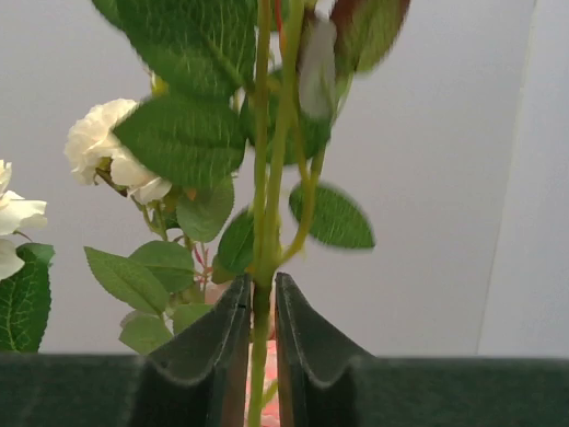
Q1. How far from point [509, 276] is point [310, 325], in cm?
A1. Roughly 54.6 centimeters in a straight line.

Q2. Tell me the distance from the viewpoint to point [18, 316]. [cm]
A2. That's 14.2 centimeters.

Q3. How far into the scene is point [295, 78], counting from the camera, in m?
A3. It's 0.112 meters away.

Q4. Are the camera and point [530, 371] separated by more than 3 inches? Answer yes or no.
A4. No.

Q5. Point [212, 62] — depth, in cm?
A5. Approximately 12.0 centimeters.

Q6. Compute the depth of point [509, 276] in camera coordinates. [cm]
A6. 56.0 centimeters or so.

